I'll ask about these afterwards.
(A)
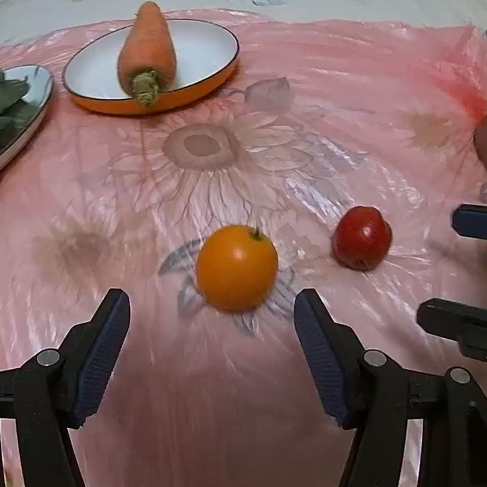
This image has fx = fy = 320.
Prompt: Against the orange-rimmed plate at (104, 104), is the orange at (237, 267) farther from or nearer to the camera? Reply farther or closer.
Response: Closer

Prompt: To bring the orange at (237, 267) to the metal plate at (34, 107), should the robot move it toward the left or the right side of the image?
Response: Left

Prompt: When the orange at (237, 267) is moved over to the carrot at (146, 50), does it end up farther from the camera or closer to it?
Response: Farther

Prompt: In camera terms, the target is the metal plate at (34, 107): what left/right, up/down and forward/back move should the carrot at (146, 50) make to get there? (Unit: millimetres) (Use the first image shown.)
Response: 105 mm left; 34 mm down; 16 mm forward

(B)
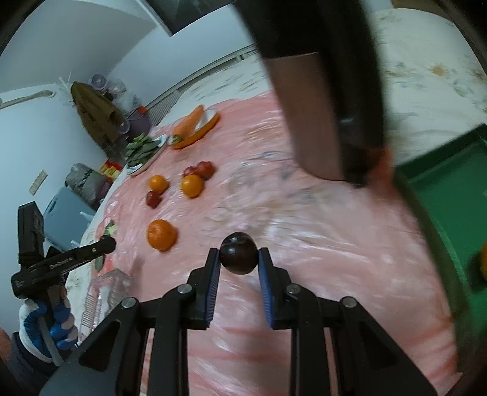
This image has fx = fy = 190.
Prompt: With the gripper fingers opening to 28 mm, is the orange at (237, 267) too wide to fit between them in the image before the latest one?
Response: Yes

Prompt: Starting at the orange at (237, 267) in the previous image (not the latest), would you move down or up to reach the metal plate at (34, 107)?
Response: Up

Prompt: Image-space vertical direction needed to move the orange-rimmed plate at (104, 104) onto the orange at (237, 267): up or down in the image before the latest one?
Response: Down

